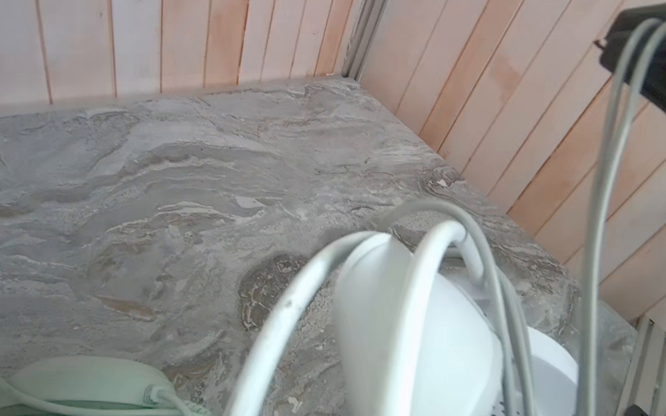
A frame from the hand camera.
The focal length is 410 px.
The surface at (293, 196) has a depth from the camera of 56.8 centimeters.
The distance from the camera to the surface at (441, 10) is 76.8 centimeters.
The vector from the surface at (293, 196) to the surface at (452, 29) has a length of 45.5 centimeters.
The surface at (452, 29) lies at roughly 76.4 centimeters from the camera.
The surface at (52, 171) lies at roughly 47.5 centimeters from the camera.
